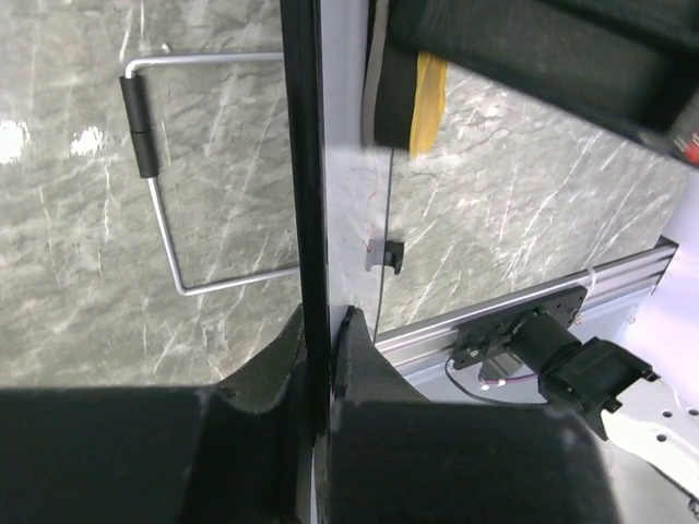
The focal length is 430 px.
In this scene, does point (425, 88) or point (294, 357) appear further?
point (425, 88)

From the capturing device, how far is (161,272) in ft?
0.927

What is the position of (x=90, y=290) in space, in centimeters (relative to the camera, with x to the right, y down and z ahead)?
(-16.3, 1.7, 26.8)

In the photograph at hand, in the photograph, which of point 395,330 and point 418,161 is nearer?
point 418,161

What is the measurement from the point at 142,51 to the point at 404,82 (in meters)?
0.157

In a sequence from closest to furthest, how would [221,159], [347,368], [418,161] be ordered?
[347,368]
[221,159]
[418,161]

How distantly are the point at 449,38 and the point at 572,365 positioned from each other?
0.404 metres

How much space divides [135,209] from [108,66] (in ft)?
0.258

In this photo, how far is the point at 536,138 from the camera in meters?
0.368

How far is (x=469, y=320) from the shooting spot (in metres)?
0.470

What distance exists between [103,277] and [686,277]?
734mm

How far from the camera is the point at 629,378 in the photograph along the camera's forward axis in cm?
39.8

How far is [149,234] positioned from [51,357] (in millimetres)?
110

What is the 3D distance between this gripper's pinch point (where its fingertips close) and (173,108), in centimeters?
16.0

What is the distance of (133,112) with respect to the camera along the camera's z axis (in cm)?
22.0

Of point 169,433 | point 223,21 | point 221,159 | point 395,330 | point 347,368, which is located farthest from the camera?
point 395,330

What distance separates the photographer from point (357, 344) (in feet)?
0.345

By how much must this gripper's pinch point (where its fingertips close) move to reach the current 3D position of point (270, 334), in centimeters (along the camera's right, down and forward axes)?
(-5.9, 4.0, 20.7)

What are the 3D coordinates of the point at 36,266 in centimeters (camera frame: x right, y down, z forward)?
(-18.1, 0.1, 24.6)

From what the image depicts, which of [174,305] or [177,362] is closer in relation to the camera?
[174,305]

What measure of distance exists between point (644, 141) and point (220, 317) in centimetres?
28.5

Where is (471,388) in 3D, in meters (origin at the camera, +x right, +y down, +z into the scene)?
(0.162, 0.162, 0.561)

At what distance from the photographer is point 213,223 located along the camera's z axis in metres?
0.280

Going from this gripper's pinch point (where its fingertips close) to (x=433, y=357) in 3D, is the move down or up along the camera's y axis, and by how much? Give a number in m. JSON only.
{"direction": "down", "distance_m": 0.087}

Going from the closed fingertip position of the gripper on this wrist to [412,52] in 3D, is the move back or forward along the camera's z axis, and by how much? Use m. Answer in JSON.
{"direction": "back", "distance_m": 0.025}

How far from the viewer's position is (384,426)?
32 mm

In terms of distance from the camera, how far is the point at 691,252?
601mm
